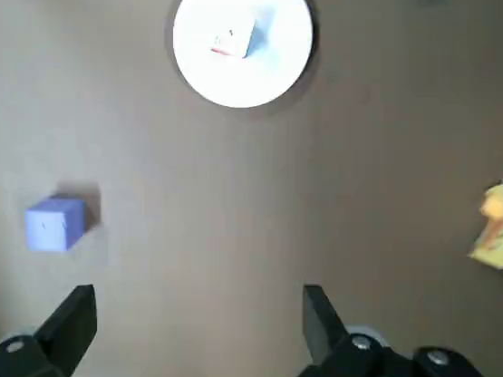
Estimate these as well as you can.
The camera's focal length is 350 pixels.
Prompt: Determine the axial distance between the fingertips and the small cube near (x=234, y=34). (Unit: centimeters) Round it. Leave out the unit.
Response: 30

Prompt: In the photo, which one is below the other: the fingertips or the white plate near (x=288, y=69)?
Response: the fingertips

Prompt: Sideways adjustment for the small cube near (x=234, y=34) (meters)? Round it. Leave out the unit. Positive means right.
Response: 0.02

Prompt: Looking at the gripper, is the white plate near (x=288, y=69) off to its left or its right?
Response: right

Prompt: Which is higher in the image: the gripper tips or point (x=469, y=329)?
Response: the gripper tips

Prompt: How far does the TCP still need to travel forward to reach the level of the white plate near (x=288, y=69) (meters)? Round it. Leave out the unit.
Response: 0.34

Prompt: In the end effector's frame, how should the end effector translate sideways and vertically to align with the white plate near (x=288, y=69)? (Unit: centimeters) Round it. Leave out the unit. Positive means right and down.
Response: 10, -15

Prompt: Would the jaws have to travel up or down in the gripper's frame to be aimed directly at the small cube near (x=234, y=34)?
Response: up

